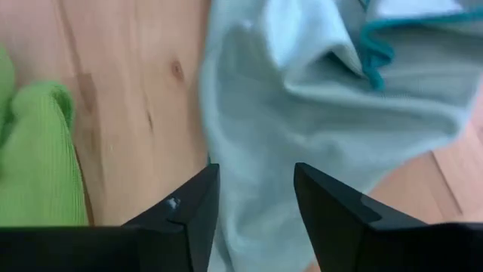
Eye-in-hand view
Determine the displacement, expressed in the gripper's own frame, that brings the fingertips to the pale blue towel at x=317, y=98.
3.4 cm right, then 2.6 cm up, then 4.6 cm forward.
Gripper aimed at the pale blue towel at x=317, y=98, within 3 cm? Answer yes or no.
No.
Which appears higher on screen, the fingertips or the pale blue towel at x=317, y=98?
The pale blue towel at x=317, y=98.
